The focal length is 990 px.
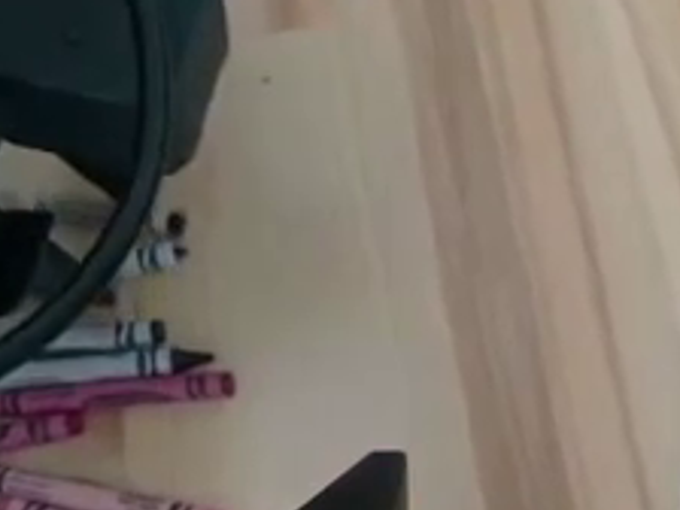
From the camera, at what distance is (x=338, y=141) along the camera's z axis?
346 millimetres

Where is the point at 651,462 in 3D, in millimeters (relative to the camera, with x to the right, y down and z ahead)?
(99, 66, 300)

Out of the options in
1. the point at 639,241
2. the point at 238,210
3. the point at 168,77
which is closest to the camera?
the point at 168,77

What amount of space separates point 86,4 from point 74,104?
2.2 cm

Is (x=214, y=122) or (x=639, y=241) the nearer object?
(x=639, y=241)

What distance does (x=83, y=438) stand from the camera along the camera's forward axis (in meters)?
0.327

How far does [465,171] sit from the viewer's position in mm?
336

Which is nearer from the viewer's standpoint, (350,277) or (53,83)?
(53,83)

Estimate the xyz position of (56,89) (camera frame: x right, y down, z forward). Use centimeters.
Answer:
(-5.8, -3.4, 21.7)

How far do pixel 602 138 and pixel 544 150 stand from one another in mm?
20

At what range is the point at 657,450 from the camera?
0.986 feet

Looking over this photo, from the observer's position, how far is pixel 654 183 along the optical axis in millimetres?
326

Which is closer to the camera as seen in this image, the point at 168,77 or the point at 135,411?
the point at 168,77

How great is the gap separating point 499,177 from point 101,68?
156mm

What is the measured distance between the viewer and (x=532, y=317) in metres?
0.319

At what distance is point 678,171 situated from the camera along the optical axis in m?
0.326

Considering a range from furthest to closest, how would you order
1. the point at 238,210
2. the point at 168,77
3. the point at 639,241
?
the point at 238,210 > the point at 639,241 > the point at 168,77

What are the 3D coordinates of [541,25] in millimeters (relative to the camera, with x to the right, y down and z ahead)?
(72, -81, 349)

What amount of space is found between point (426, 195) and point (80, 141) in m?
0.137

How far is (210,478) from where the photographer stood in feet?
1.042

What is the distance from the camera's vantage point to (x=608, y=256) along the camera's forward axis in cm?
32.1

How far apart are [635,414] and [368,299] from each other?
0.095m

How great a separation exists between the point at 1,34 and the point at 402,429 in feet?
0.544
